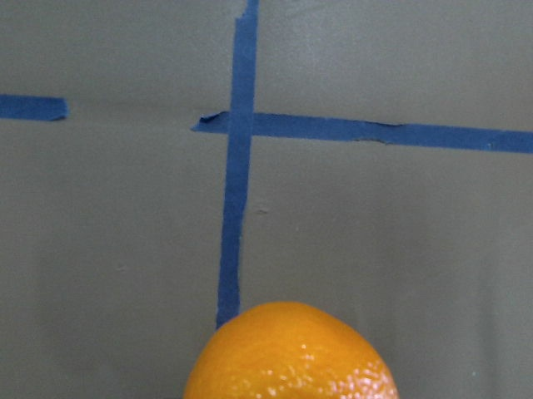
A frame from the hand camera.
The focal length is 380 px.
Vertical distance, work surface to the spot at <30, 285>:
0.0 centimeters
